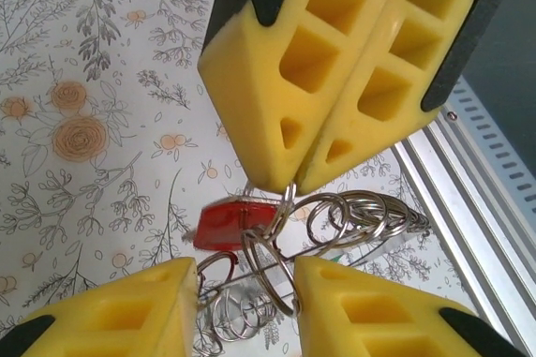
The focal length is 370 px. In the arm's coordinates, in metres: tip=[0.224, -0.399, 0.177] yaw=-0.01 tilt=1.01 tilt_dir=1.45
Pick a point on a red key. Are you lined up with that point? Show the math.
Red key: pixel (258, 211)
Spot straight below the gripper: (204, 324)
Offset right in the image: about 0.004 m
Offset up in the image: about 0.016 m
Image right, in the arm's axes = (cos(yaw), sin(yaw)) = (cos(-0.01), sin(-0.01)) = (1.000, -0.010)
Image up, in the arm's axes = (-sin(yaw), cos(yaw)) = (0.010, 1.000)
Move = offset right * image right + offset up * image up = 0.004 * (1.000, -0.010) + 0.016 * (0.010, 1.000) = (0.004, 0.016) m
Goal = tip + move = (0.224, -0.399) + (0.004, 0.016) = (0.228, -0.383) m
Length of the move = sqrt(0.004^2 + 0.016^2) = 0.016 m
Lined up (within 0.02 m)? 0.016 < 0.02, so yes
